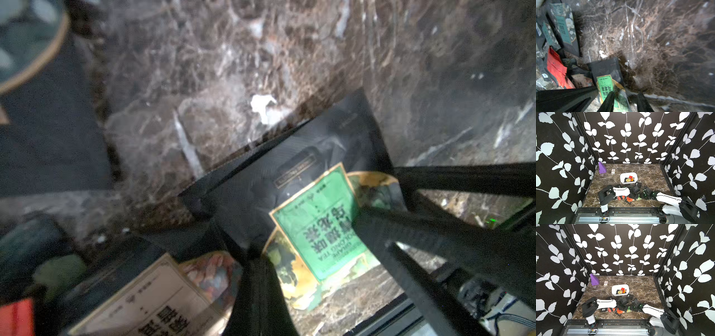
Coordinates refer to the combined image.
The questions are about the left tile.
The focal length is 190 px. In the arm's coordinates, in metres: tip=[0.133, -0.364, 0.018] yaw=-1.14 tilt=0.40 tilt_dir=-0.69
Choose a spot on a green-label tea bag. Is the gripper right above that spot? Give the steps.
Green-label tea bag: pixel (316, 221)
Where the gripper would land: (261, 263)
Error right in the image ≈ 0.021 m
Error up in the image ≈ 0.028 m
Image right, in the arm's axes = (cos(yaw), sin(yaw)) = (cos(-1.14), sin(-1.14)) = (0.418, -0.909)
Image up, in the arm's axes = (-sin(yaw), cos(yaw)) = (0.909, 0.418)
Move = error right × image right + error up × image up = 0.021 × (0.418, -0.909) + 0.028 × (0.909, 0.418) = (0.034, -0.007) m
Goal = tip + move = (0.133, -0.364) + (0.034, -0.007) = (0.167, -0.371) m
Length of the move = √(0.034² + (-0.007)²) = 0.035 m
Lined up (within 0.02 m)? 0.035 ≥ 0.02, so no
